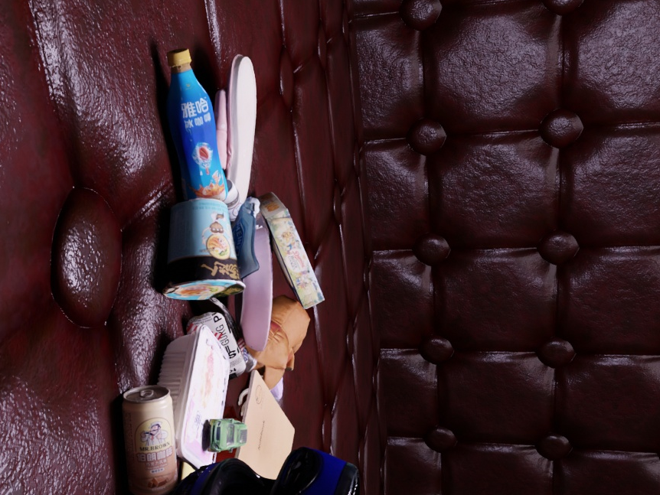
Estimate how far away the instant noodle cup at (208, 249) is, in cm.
94.4
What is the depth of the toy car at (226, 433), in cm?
93.9
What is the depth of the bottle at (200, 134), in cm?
96.8
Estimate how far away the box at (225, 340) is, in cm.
106.5
